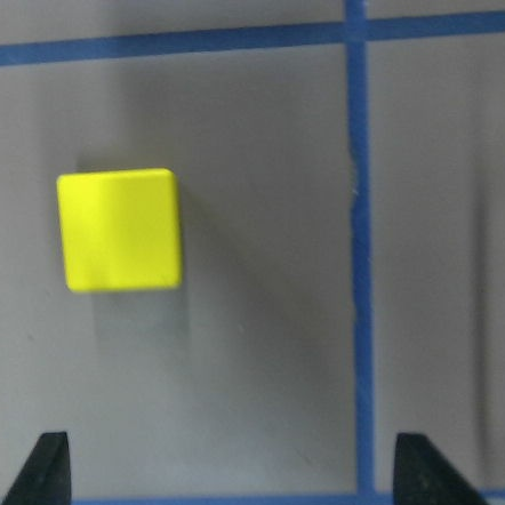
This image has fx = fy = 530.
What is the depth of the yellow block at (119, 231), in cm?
22.5
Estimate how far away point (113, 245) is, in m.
0.23
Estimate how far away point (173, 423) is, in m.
0.29
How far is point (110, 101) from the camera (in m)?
0.26
